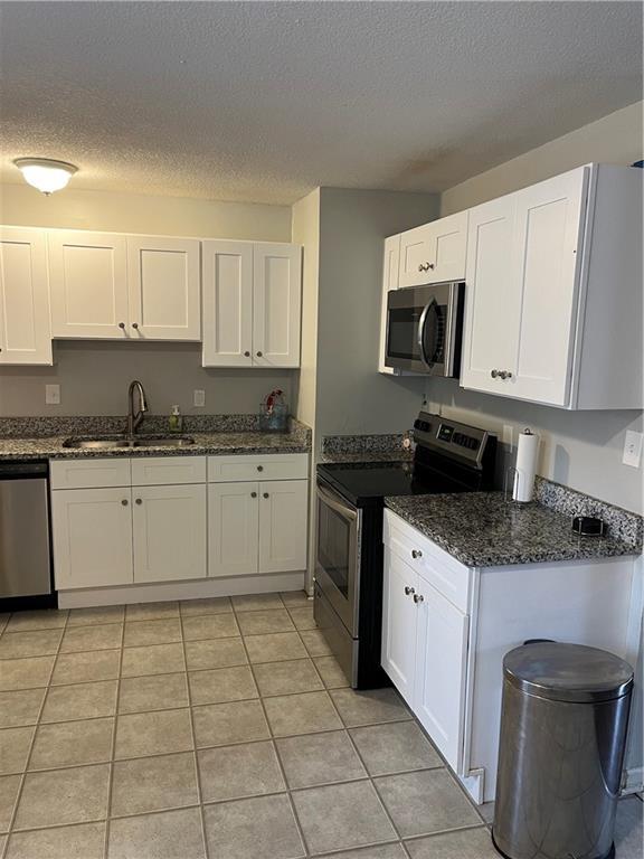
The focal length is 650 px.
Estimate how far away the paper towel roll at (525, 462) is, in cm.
264.6
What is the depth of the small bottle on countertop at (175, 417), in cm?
414.8
